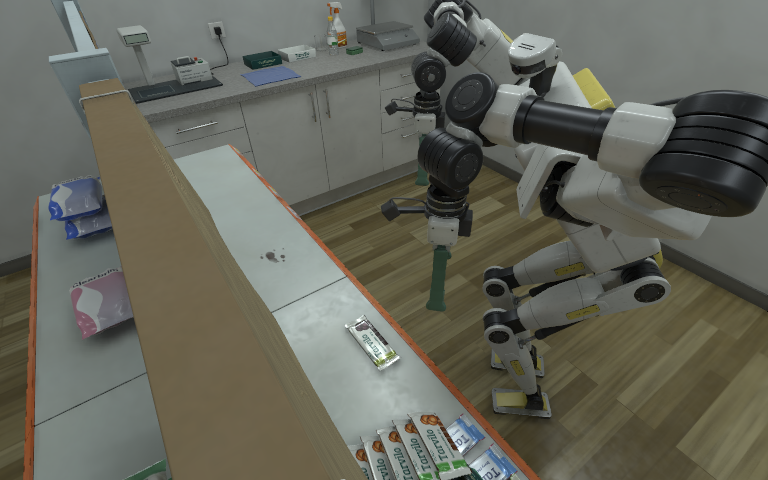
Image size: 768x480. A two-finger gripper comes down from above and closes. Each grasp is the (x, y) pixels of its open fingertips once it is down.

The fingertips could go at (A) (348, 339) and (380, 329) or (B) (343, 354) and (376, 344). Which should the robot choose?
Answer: A

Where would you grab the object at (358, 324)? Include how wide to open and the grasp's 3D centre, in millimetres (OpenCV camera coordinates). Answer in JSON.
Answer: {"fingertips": [[356, 351], [385, 334]], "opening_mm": 67, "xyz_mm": [-25, 200, 772]}

